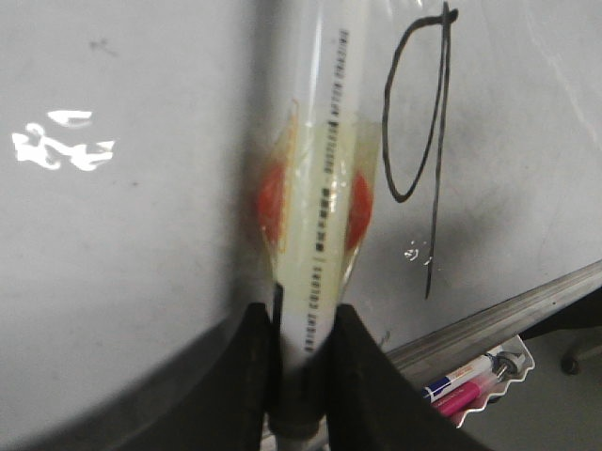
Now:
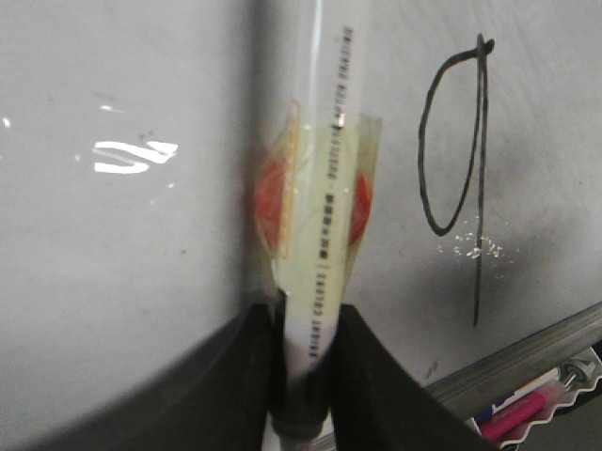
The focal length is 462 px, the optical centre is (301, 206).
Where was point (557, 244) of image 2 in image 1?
[503, 225]
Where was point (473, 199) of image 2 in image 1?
[431, 169]
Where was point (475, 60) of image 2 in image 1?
[440, 27]
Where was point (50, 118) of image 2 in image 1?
out of view
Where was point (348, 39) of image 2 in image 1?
moved
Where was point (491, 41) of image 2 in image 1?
[455, 11]
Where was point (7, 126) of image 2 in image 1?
out of view
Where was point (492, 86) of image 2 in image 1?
[454, 57]
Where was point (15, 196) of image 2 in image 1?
out of view
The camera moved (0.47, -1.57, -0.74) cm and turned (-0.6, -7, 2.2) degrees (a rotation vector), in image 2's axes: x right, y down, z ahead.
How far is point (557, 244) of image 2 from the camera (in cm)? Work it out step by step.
Match in image 1: (503, 225)
Lens distortion: small
Without the rotation = (503, 225) rotated by (0.6, 7, -2.2) degrees = (575, 212)
Shift in y = 212 - 244 = -32 px
Pixels from centre = 212 - 206 = 6 px
Depth = (focal length · move down - pixels from centre · move ahead) / shift = (462 · (-1.57) - 6 · (-0.74)) / (-32) = (-725.34 - (-4.44)) / (-32) = -720.9 / (-32) = 22.5 cm
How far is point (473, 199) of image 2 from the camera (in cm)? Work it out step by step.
Match in image 1: (431, 169)
Lens distortion: small
Without the rotation = (431, 169) rotated by (0.6, 7, -2.2) degrees = (493, 156)
Shift in y = 156 - 199 = -43 px
Pixels from centre = 156 - 206 = -50 px
Depth = (focal length · move down - pixels from centre · move ahead) / shift = (462 · (-1.57) - (-50) · (-0.74)) / (-43) = (-725.34 - 37) / (-43) = -762.34 / (-43) = 17.7 cm
